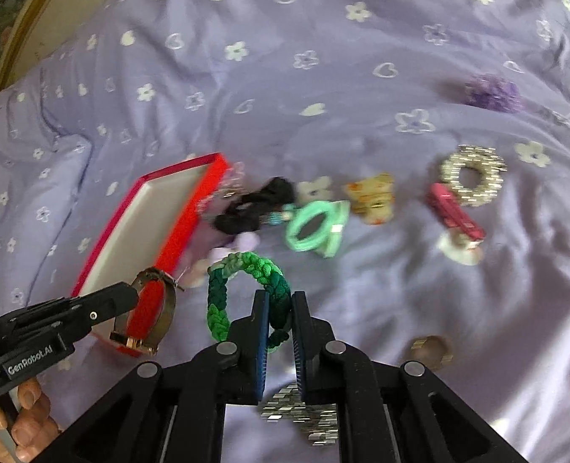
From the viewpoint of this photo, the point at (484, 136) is 7.9 in away.
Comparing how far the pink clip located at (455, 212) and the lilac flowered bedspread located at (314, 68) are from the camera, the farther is the lilac flowered bedspread.
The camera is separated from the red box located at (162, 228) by 13.4 in.
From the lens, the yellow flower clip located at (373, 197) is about 7.7 in away.
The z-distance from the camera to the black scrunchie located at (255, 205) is 9.3 in.
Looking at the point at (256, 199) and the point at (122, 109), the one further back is the point at (122, 109).
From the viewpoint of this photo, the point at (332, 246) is 7.8 in away.
